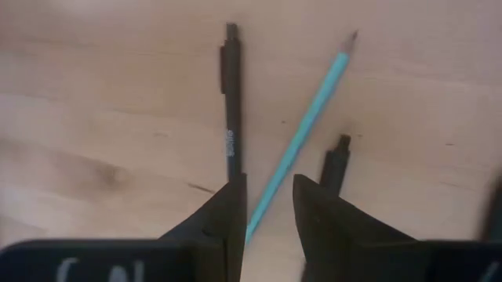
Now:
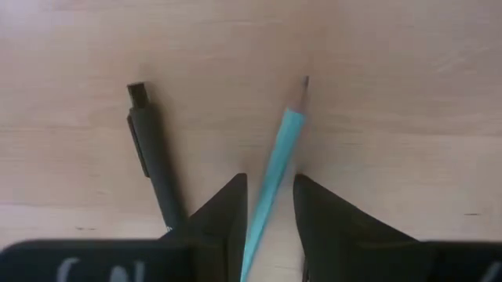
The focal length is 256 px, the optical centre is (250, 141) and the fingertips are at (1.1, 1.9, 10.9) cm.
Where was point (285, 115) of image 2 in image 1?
[336, 60]
